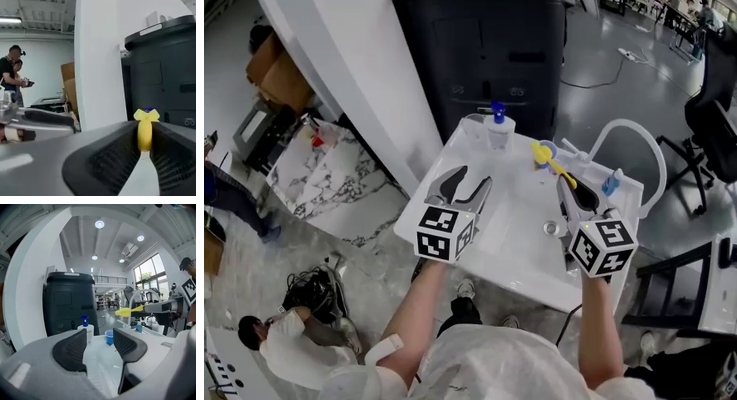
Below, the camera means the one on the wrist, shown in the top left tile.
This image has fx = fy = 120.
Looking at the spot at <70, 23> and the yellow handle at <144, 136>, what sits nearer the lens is the yellow handle at <144, 136>.
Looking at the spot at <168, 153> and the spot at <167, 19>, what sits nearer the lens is the spot at <168, 153>.
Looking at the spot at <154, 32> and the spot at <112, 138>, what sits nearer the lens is the spot at <112, 138>.
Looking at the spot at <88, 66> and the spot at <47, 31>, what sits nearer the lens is the spot at <88, 66>.
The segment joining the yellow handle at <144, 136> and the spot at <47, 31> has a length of 428.8 cm.
